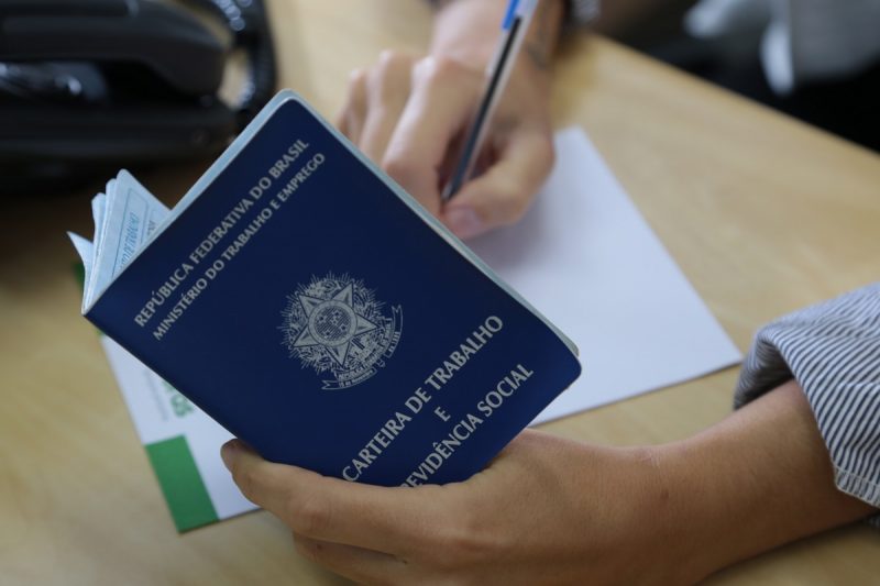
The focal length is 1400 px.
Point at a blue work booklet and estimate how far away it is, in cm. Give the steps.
Location: (322, 311)
Edge pixels: (94, 201), (538, 412)
Size in the image = sqrt((538 - 94)^2 + (412 - 201)^2) = 492 px
True size: about 13.3 cm
Depth = focal length * true size / size in the image = 1400 * 13.3 / 492 = 37.8 cm
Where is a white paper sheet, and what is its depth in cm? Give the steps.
Location: (606, 285)
Edge pixels: (545, 186), (670, 384)
Size in the image = sqrt((670 - 545)^2 + (384 - 186)^2) = 234 px
True size: about 8.8 cm
Depth = focal length * true size / size in the image = 1400 * 8.8 / 234 = 52.6 cm
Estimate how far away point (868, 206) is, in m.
0.560
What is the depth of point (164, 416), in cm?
47.7
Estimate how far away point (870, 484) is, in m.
0.442
